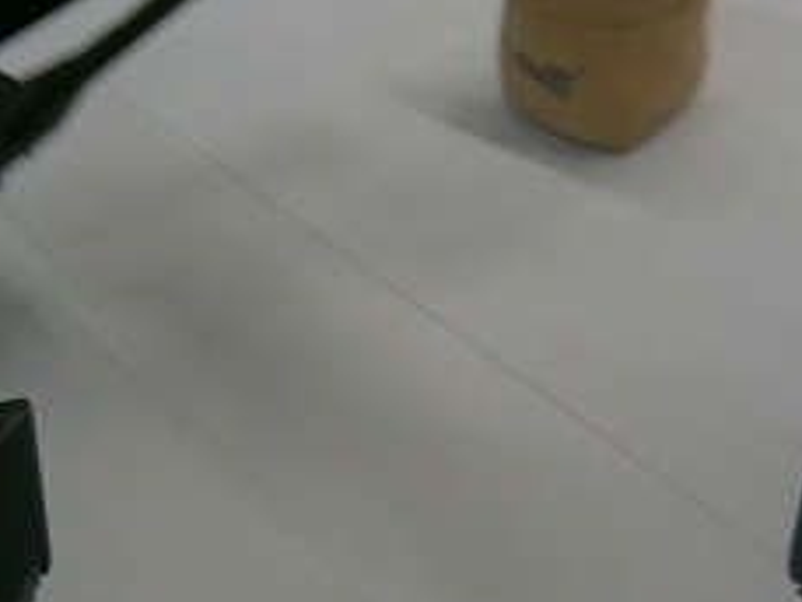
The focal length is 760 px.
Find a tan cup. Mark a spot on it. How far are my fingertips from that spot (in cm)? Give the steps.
Where the fingertips would meet: pixel (405, 432), depth ≈ 11.2 cm
Tan cup: pixel (600, 26), depth ≈ 27.4 cm
Forward = object depth − fingertip depth = 27.4 − 11.2 = 16.2 cm
Right of the fingertips ≈ 8.3 cm
Down from the fingertips ≈ -13.7 cm
Distance = √(forward² + right² + down²) = √(16.2² + 8.3² + (-13.7)²) = 22.8 cm
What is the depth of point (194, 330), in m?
0.319
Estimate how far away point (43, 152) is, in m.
0.425
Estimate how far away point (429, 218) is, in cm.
32.3
